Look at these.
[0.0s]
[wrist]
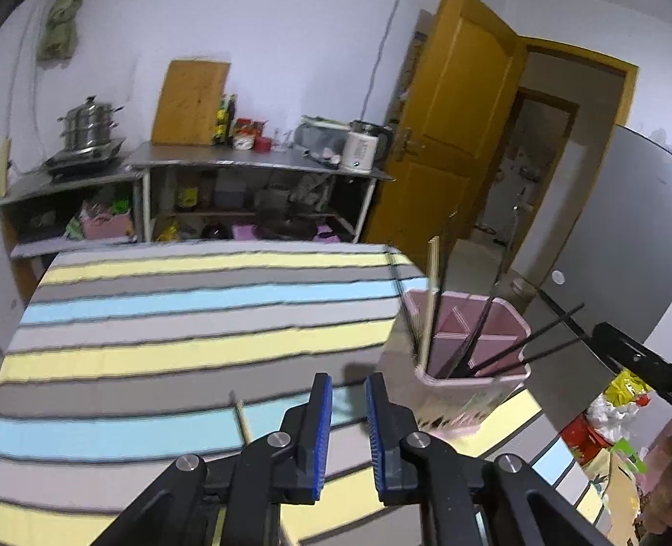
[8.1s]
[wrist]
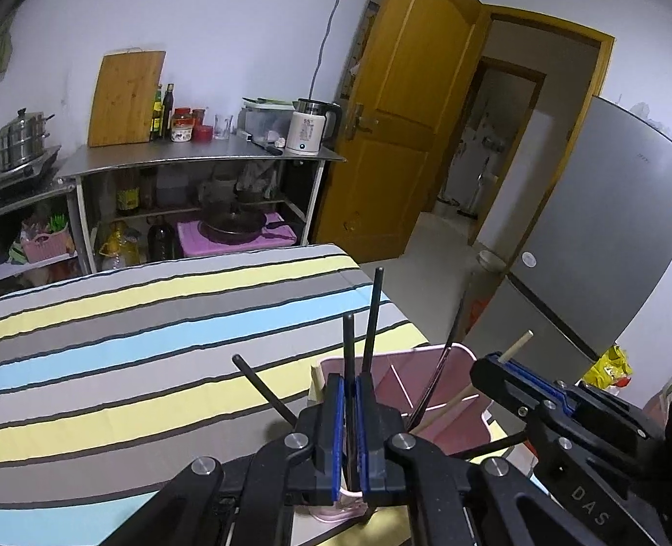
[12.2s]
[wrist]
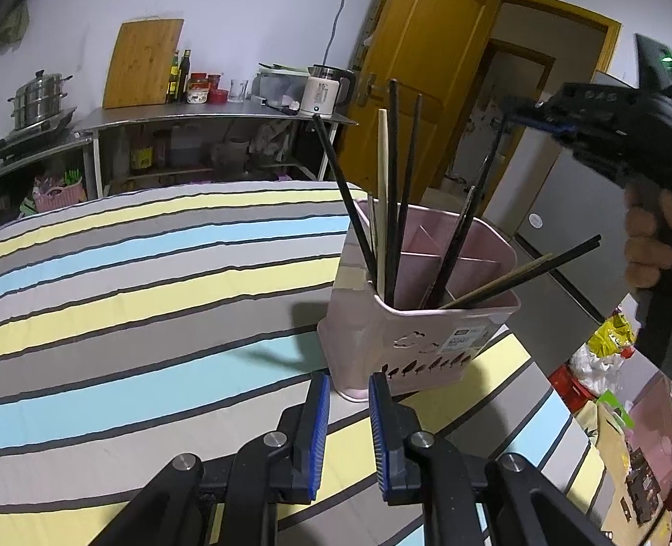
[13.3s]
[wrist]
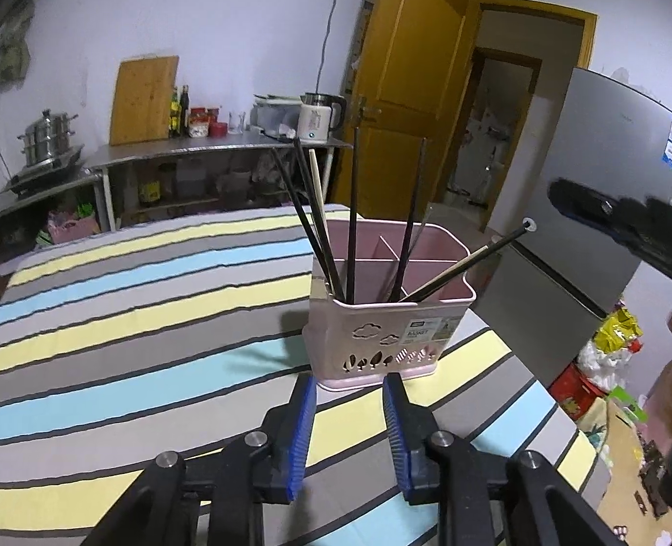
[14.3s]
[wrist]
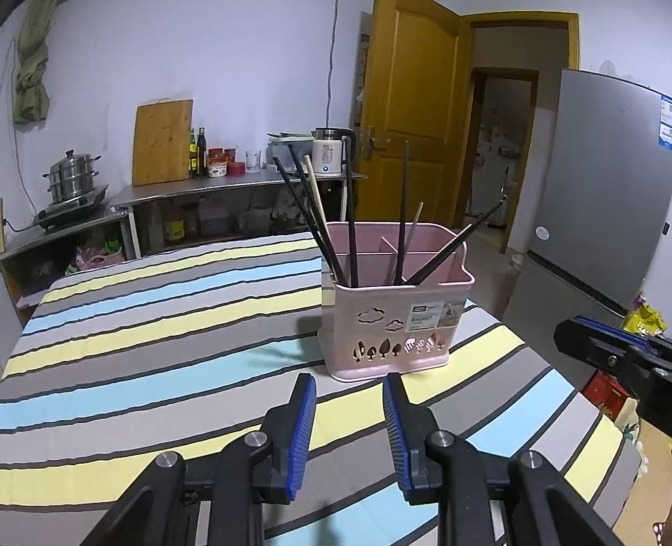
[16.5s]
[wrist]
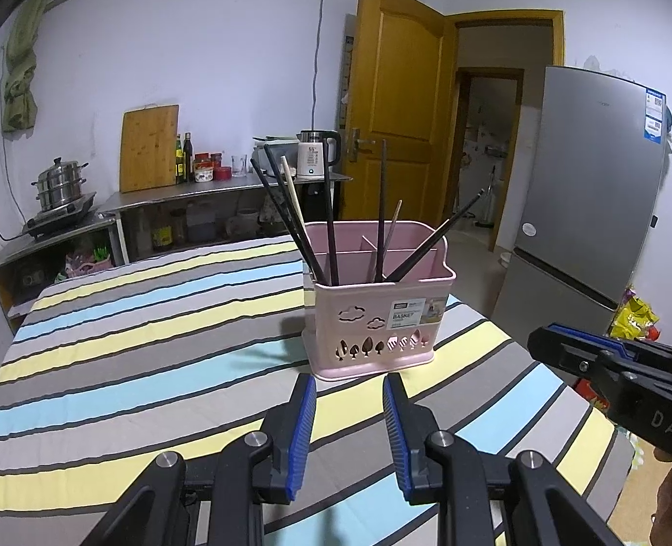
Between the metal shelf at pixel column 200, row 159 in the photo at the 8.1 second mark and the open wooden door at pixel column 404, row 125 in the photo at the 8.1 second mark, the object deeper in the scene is the open wooden door.
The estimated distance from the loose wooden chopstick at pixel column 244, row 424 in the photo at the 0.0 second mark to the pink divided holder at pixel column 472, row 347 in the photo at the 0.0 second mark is 24.3 centimeters.
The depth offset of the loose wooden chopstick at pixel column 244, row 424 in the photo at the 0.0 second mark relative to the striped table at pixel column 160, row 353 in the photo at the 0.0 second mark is -4.4 centimeters.
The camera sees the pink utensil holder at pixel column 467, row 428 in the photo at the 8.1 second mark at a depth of 23.1 centimeters.
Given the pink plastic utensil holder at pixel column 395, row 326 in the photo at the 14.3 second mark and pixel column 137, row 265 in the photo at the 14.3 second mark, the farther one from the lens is pixel column 137, row 265 in the photo at the 14.3 second mark.
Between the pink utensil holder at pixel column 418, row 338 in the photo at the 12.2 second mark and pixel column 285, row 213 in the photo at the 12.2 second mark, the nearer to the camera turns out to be the pink utensil holder at pixel column 418, row 338 in the photo at the 12.2 second mark.
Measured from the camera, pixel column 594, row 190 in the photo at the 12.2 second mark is 69.7 centimeters away.
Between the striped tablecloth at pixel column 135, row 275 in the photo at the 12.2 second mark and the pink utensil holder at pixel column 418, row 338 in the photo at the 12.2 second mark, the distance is 30.2 centimeters.
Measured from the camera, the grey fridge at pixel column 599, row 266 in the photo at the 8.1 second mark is 68.6 centimeters away.
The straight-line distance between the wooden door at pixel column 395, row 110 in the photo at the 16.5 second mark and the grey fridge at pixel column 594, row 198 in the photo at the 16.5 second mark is 119.6 centimeters.
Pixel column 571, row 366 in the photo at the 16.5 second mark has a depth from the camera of 10.6 centimeters.
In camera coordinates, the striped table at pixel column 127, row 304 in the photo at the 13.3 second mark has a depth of 32.5 centimeters.
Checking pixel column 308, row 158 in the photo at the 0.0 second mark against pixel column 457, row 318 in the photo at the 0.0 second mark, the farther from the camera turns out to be pixel column 308, row 158 in the photo at the 0.0 second mark.
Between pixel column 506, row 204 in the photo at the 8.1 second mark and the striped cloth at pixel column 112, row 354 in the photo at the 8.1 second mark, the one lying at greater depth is pixel column 506, row 204 in the photo at the 8.1 second mark.
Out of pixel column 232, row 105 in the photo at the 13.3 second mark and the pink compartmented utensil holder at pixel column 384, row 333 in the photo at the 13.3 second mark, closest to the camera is the pink compartmented utensil holder at pixel column 384, row 333 in the photo at the 13.3 second mark.
